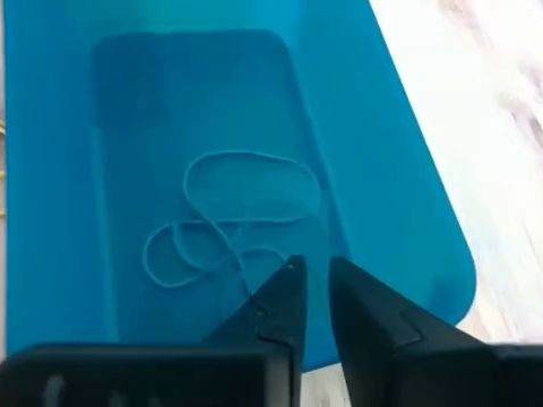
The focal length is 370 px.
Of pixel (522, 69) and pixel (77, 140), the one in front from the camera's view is pixel (77, 140).
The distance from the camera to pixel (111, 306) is 15.0 centimeters.
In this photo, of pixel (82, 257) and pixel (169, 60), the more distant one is pixel (169, 60).
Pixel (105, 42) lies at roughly 19.1 centimeters from the camera.
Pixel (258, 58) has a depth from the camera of 20.4 centimeters.
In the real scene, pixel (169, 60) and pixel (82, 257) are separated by 11.3 centimeters, point to point.
